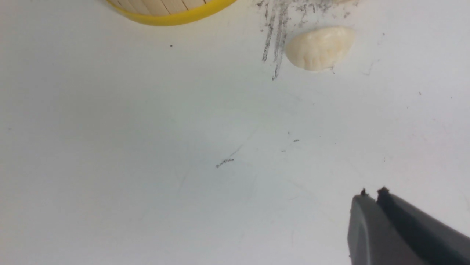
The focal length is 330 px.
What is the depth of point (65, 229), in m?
0.300
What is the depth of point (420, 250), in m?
0.086
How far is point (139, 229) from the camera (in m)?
0.278
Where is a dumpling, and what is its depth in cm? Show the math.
Pixel: (319, 48)
Edge pixels: (286, 56), (353, 42)
Size in pixels = √((353 − 286)² + (56 − 42)²) = 68 px
Actual size ≈ 5.3 cm
Depth = focal length × actual size / size in pixels = 330 × 5.3 / 68 = 25.7 cm
